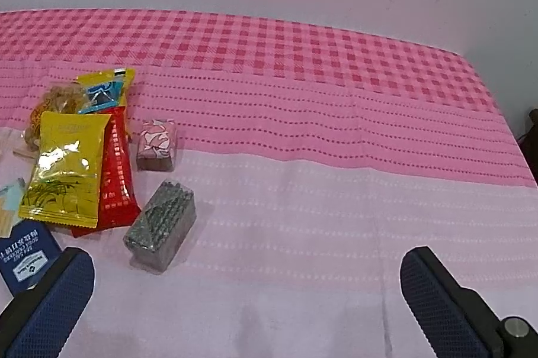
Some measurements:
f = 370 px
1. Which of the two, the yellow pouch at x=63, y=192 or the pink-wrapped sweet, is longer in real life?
the yellow pouch
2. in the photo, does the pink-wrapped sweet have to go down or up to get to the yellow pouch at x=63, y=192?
down
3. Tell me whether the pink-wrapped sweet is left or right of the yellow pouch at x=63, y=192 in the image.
right
